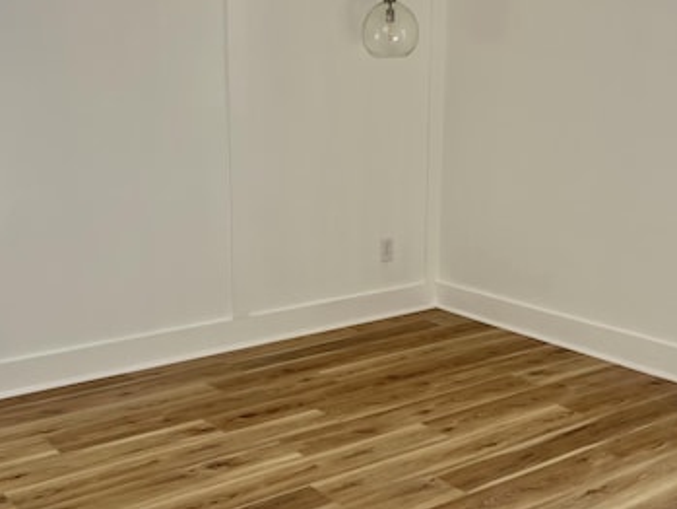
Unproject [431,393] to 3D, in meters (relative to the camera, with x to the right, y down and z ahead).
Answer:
(0.40, 0.60, 3.93)

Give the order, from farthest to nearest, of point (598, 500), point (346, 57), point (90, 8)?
point (346, 57)
point (90, 8)
point (598, 500)

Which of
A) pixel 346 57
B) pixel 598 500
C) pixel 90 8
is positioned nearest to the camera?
pixel 598 500

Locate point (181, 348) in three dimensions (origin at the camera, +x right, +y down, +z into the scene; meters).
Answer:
(-0.76, 0.45, 4.35)

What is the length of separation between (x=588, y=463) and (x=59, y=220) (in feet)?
7.80

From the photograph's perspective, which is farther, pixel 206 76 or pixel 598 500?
pixel 206 76

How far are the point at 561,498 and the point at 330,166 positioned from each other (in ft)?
7.44

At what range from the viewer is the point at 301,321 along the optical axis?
187 inches

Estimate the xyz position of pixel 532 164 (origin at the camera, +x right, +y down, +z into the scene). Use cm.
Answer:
(99, -46, 463)

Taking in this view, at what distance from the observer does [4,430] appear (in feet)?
11.5

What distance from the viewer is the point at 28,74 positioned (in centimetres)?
372

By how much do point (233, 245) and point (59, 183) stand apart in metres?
0.93

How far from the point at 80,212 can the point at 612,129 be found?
2.46m

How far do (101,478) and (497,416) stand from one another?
61.6 inches

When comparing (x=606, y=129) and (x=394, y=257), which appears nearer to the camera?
(x=606, y=129)

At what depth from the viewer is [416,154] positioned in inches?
198

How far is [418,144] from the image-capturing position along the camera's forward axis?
16.5 ft

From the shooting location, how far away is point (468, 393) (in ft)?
12.9

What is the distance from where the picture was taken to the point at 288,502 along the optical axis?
2.96 metres

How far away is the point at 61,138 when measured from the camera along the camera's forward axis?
3.85 m

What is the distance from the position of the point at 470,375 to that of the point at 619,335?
0.77m

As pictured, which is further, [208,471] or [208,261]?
[208,261]

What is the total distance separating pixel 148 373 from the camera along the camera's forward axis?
4.16 m
